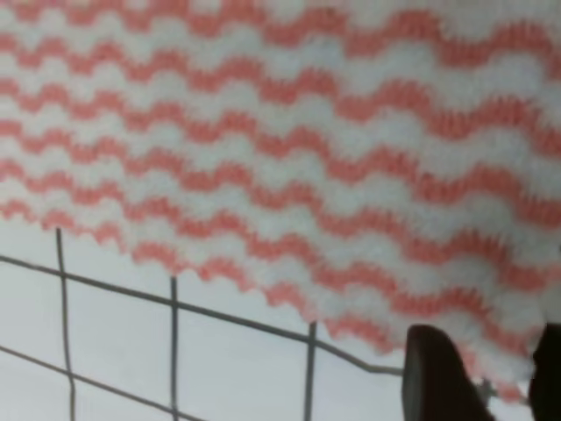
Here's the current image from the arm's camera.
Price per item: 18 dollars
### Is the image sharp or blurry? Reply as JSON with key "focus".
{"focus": "blurry"}

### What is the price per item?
The price per item is 18 dollars.

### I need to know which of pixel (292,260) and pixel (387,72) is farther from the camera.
Pixel (292,260).

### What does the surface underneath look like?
White with a dark line grid

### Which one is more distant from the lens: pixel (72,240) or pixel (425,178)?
Pixel (72,240).

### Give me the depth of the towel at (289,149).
About 0.135 m.

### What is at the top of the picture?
A cloth with wavy red stripes

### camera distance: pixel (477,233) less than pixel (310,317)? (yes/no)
Yes.

